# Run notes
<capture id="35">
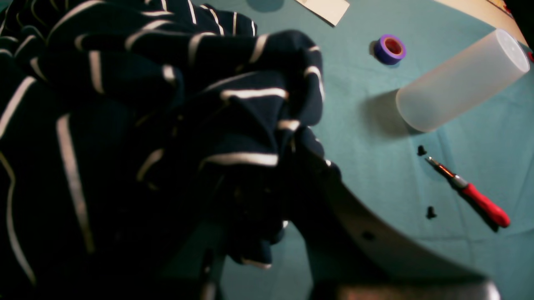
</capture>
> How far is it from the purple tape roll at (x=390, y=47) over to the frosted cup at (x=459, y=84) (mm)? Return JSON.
{"answer_mm": 144}
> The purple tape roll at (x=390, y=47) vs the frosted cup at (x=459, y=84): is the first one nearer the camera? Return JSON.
{"answer": false}
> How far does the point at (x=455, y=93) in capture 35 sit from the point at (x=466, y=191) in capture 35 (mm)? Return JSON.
{"answer_mm": 144}
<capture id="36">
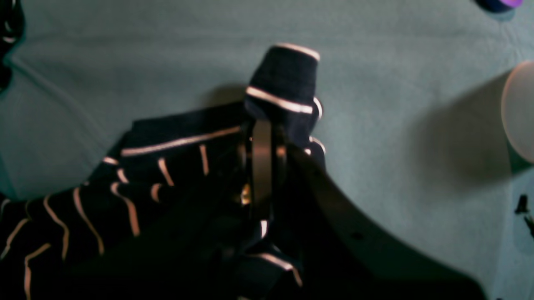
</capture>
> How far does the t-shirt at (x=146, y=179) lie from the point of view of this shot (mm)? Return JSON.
{"answer_mm": 140}
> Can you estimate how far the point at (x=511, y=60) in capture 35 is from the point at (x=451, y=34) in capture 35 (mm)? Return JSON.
{"answer_mm": 318}
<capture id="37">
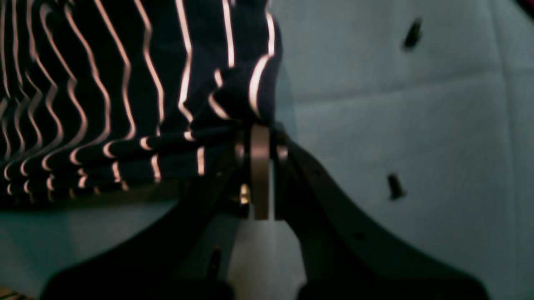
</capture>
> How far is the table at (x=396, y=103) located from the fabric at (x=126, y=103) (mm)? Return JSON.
{"answer_mm": 200}
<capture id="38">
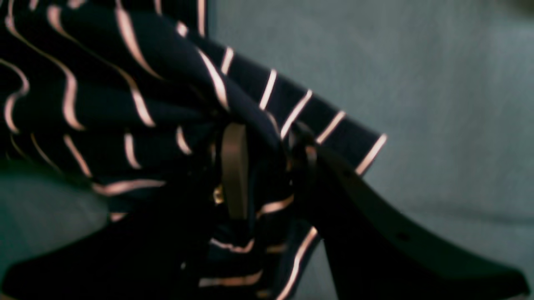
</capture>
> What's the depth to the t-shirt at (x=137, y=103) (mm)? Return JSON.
{"answer_mm": 120}
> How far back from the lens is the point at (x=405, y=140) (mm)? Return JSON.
{"answer_mm": 138}
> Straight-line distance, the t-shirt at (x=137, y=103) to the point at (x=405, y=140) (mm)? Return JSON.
{"answer_mm": 154}
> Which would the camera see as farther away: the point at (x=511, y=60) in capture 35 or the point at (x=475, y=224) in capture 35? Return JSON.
{"answer": "point at (x=475, y=224) in capture 35"}
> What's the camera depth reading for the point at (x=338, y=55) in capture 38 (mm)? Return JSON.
{"answer_mm": 144}
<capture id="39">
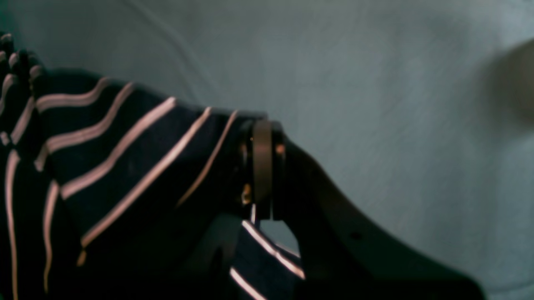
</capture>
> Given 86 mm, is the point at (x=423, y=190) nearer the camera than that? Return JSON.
{"answer": false}
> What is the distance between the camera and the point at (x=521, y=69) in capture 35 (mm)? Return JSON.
{"answer_mm": 239}
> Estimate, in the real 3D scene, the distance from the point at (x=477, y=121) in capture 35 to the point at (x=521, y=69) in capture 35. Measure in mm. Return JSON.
{"answer_mm": 193}
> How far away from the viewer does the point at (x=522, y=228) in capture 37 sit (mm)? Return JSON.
{"answer_mm": 146}
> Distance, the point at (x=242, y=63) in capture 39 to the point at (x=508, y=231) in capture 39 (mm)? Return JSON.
{"answer_mm": 247}
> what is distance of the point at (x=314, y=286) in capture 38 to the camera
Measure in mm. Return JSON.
{"answer_mm": 134}
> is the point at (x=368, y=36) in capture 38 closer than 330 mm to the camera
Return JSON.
{"answer": true}
